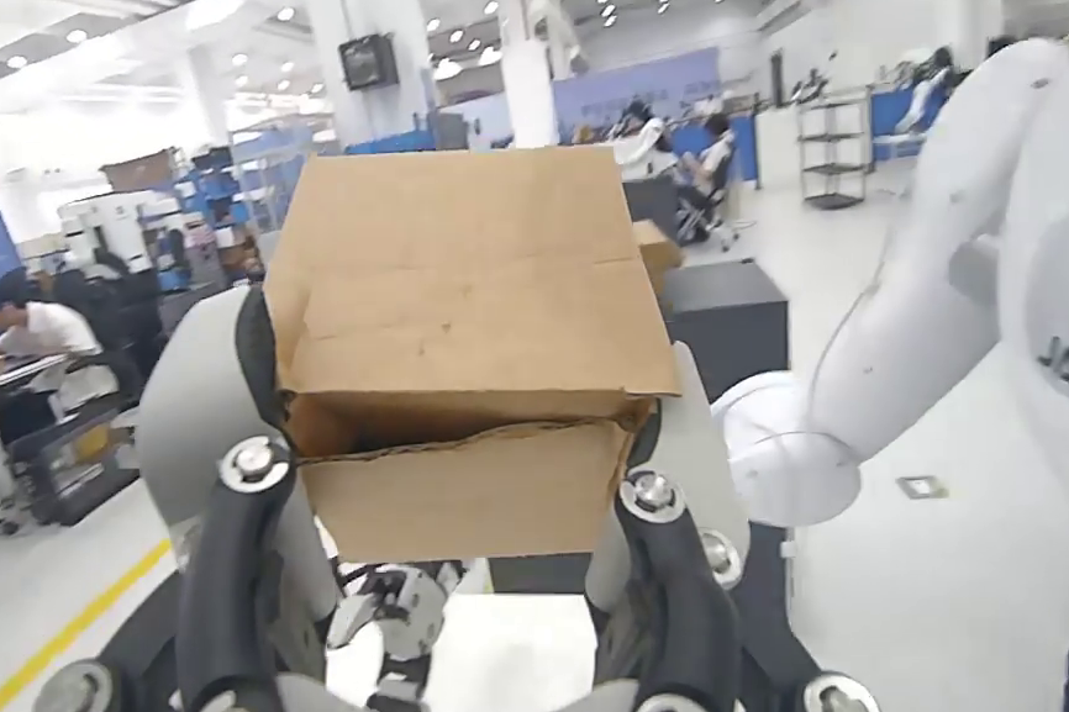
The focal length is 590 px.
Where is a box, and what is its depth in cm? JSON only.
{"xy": [472, 338], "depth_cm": 11.1}
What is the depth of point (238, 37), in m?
7.61
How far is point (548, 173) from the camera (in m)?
0.14
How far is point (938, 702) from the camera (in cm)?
121.7
